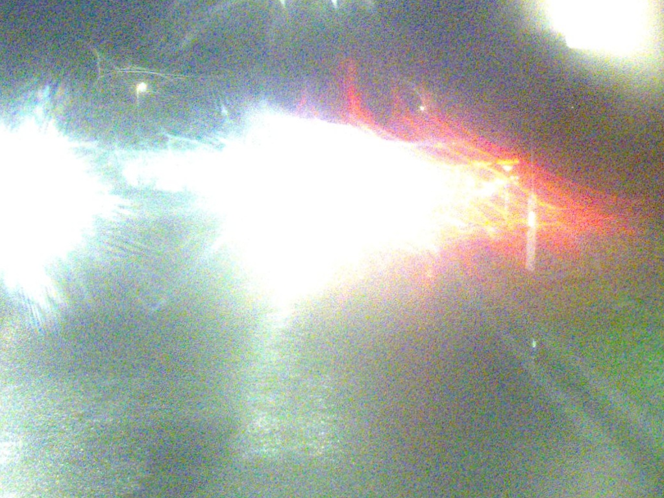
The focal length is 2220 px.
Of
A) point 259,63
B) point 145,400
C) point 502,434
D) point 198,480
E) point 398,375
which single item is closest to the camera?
point 198,480

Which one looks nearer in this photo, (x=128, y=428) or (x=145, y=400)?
(x=128, y=428)

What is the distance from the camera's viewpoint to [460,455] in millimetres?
12126

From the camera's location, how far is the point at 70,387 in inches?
614

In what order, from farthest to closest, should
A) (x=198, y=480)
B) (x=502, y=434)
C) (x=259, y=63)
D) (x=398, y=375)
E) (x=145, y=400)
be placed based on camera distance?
(x=259, y=63) > (x=398, y=375) > (x=145, y=400) > (x=502, y=434) > (x=198, y=480)

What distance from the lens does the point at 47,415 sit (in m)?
14.0

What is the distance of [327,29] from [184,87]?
4.89m

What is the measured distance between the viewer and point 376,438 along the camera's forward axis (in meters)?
12.7

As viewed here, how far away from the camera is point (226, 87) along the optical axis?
2777 inches

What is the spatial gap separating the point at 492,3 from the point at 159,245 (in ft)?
60.0

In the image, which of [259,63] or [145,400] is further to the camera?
[259,63]

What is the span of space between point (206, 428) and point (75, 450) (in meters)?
1.65

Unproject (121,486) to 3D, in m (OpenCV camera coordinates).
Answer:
(-1.03, 1.15, 10.91)

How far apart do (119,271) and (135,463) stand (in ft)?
67.3

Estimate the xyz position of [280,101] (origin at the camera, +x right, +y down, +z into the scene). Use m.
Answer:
(-1.62, -4.66, 70.66)

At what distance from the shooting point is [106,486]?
35.3 ft

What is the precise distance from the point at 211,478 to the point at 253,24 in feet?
197

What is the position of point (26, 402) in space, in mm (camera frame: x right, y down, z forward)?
(-2006, 996, 14645)

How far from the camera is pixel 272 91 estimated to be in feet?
232

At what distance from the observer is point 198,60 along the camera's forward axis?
70357mm

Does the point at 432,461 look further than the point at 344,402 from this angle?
No

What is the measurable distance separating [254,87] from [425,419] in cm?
5741

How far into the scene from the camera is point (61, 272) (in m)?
31.9
